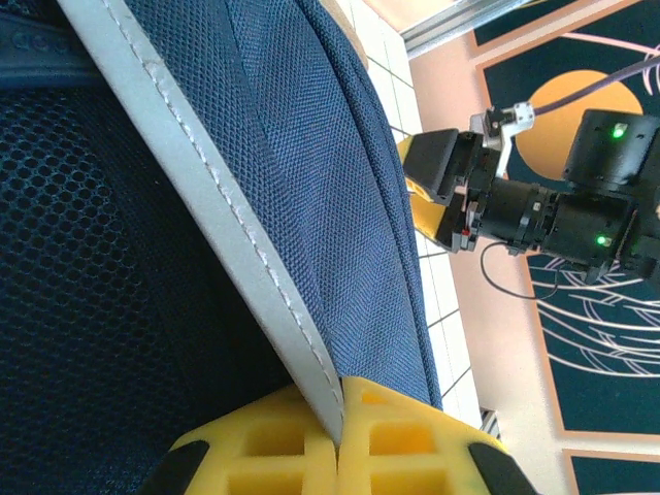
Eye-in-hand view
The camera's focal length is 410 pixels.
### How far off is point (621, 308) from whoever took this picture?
25.6 in.

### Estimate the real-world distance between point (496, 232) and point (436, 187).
3.1 in.

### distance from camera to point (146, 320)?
3.3 in.

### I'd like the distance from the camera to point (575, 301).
27.0 in.

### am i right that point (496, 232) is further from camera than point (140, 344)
Yes.

